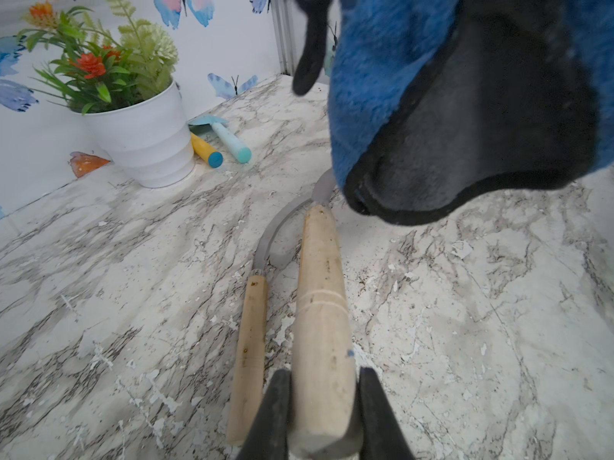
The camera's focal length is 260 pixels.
How much distance separates the camera from the blue rag at pixel [382, 79]? Roughly is fine. Answer: roughly 9cm
Which would the camera see as farther away: point [366, 432] or point [101, 385]? Answer: point [101, 385]
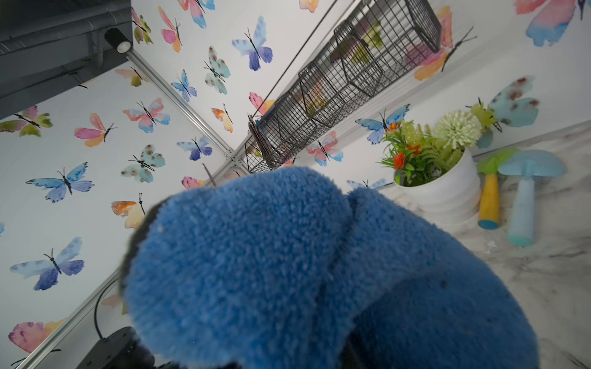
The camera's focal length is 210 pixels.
How much distance separates the camera from the white flower pot at pixel [444, 198]? Roughly is fine. Answer: roughly 35cm
Which would the camera see as farther away: point [122, 159] or the light-blue trowel at pixel [524, 198]? Answer: point [122, 159]
